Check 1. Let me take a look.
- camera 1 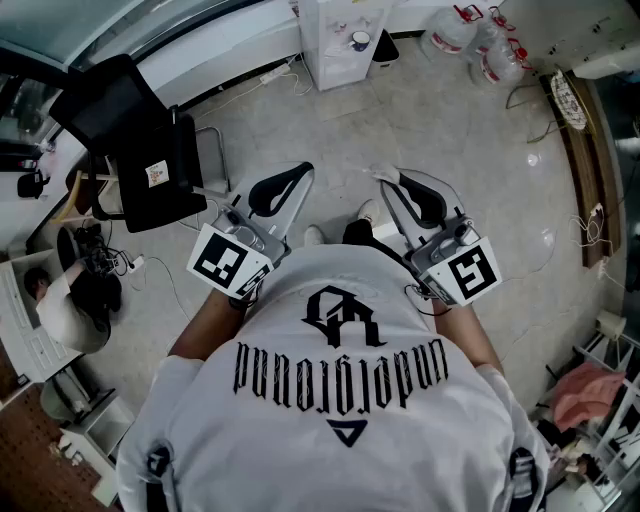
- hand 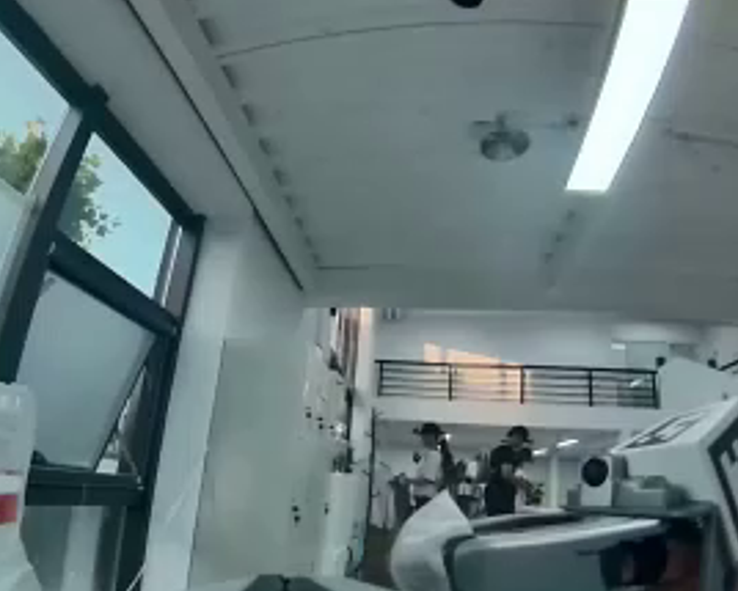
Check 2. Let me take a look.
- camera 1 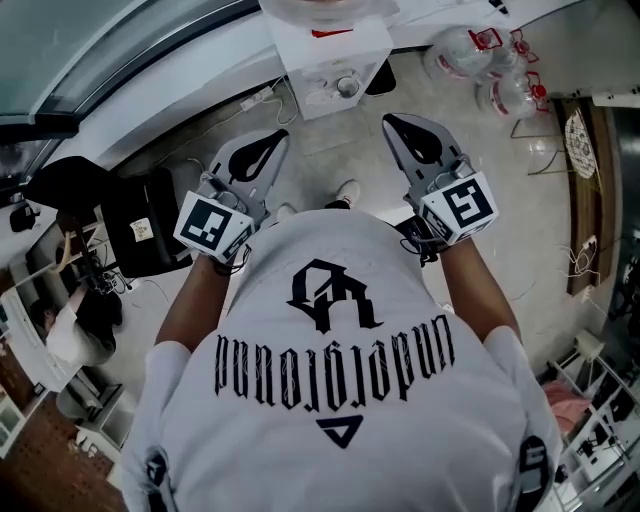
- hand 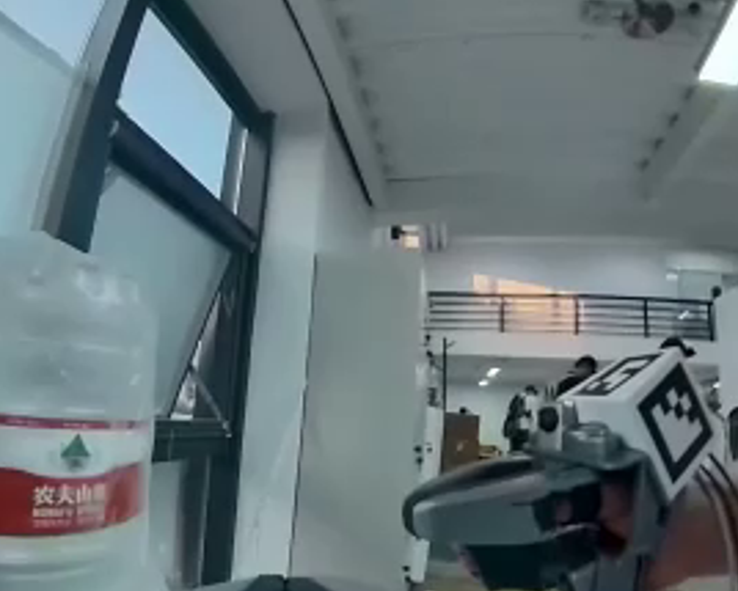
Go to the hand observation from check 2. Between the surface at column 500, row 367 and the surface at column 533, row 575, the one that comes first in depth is the surface at column 533, row 575.
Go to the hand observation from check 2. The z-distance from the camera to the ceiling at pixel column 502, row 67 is 2.0 m.
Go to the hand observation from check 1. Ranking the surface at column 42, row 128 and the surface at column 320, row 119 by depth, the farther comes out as the surface at column 320, row 119.
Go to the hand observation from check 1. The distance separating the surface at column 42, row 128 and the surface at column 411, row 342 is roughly 6.5 m.
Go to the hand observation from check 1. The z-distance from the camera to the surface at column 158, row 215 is 2.1 m.
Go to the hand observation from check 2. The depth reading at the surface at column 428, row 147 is 2.7 m.
